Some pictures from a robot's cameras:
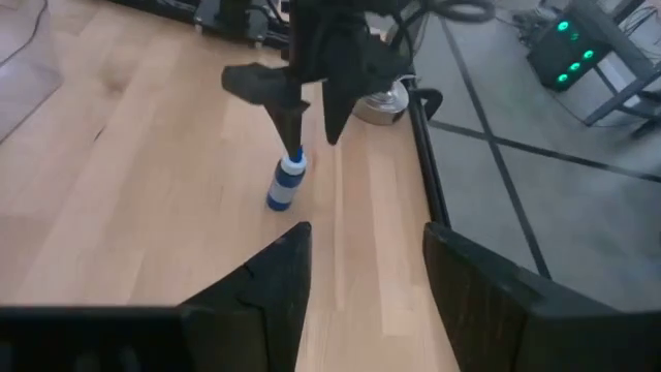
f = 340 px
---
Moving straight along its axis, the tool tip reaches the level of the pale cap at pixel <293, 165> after 0.269 m.
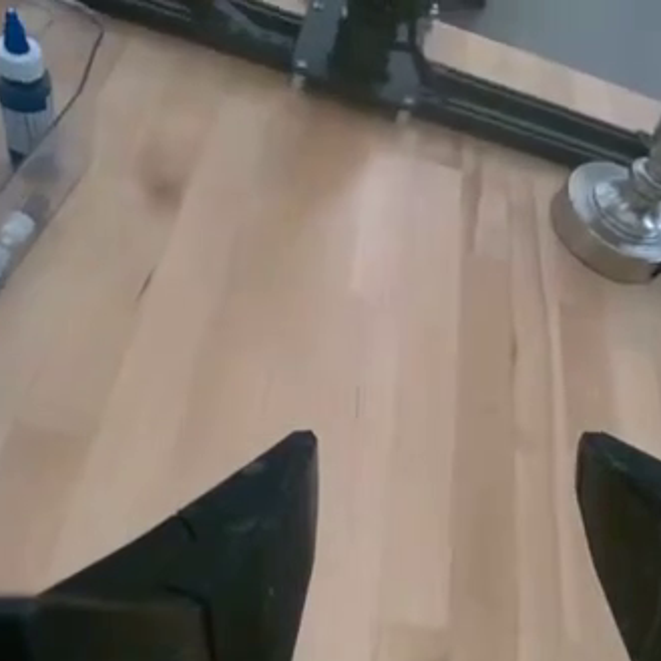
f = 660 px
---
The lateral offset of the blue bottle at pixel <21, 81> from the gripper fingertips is 0.238 m to the left.
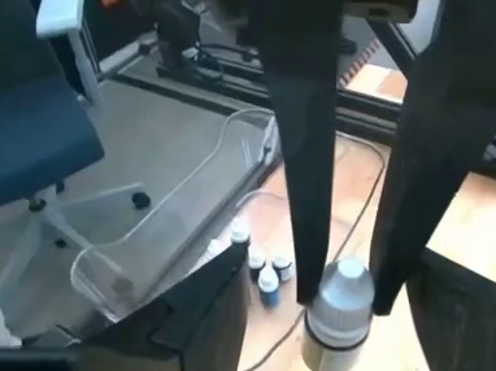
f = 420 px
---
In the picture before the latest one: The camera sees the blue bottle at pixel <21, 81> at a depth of 0.416 m.
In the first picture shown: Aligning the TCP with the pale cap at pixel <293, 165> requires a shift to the left.
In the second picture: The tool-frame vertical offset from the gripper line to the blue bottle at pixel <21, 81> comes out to 0.076 m up.
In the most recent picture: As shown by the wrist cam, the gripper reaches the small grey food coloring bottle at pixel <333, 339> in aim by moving down.
